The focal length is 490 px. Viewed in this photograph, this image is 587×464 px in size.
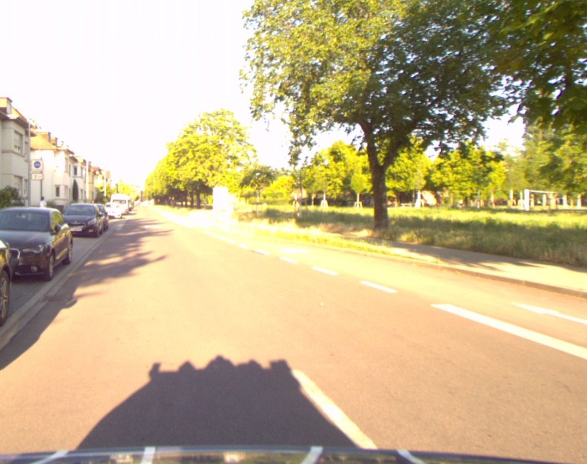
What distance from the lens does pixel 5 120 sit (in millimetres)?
27833

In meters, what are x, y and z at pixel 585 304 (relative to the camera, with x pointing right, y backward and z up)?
(3.79, -8.36, -0.95)

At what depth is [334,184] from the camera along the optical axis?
3335 inches

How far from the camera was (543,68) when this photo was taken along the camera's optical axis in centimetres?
1064

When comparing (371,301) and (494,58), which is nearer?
(371,301)

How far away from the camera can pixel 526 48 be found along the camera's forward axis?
1101cm

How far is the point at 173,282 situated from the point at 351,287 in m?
3.35

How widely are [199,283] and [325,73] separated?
415 inches

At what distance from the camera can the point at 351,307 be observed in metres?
7.84

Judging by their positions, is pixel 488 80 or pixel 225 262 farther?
pixel 488 80

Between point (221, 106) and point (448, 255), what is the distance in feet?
153

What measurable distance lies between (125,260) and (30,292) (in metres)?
4.77

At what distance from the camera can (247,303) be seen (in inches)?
317

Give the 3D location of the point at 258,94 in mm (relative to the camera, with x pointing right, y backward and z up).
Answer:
(-1388, -17891, 4953)

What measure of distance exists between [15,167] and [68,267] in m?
22.5

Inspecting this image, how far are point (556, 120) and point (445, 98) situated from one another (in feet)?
23.1

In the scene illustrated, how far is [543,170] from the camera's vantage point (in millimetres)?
43155

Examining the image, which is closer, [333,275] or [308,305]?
[308,305]

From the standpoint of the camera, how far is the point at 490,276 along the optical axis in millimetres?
10663

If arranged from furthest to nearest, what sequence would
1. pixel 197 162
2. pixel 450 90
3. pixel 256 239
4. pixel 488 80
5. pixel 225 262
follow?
pixel 197 162 → pixel 256 239 → pixel 450 90 → pixel 488 80 → pixel 225 262

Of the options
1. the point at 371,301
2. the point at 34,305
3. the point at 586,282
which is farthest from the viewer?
the point at 586,282

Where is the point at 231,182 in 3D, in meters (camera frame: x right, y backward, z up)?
(-6.36, -48.51, 4.78)

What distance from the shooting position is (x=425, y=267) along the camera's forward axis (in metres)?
11.8
